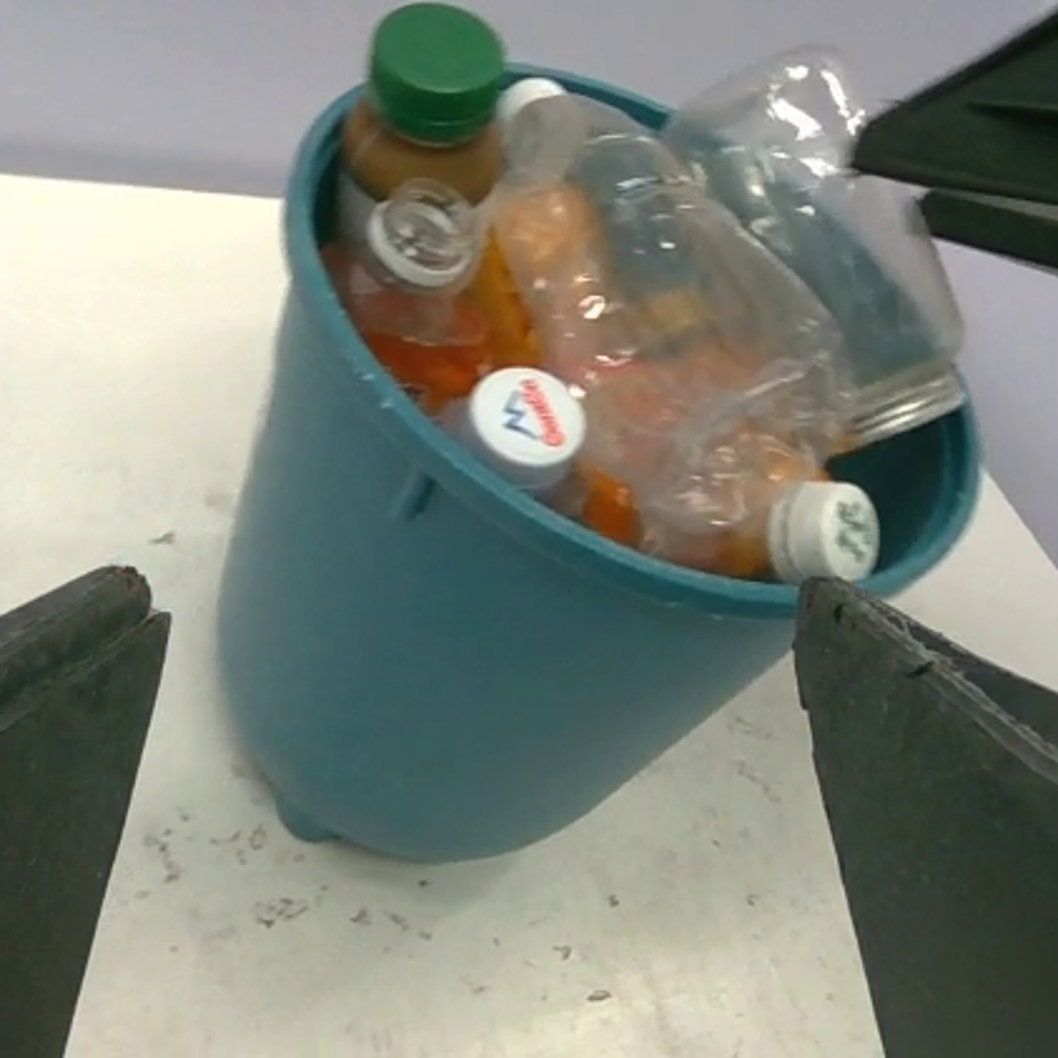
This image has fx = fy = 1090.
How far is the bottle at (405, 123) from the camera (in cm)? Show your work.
Real size: about 4.6 cm
Opposite edges: (344, 122), (494, 126)
Size in the image = sqrt((494 - 344)^2 + (126 - 122)^2) = 150 px
Depth = focal length * real size / size in the image = 1090 * 4.6 / 150 = 33.4 cm
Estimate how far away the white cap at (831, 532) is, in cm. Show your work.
Real size: about 3.2 cm
Opposite edges: (768, 532), (878, 532)
Size in the image = 878 - 768 = 110 px
Depth = focal length * real size / size in the image = 1090 * 3.2 / 110 = 31.7 cm
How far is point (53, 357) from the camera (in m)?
0.591
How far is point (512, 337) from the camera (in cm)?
33.1
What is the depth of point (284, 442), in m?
0.333
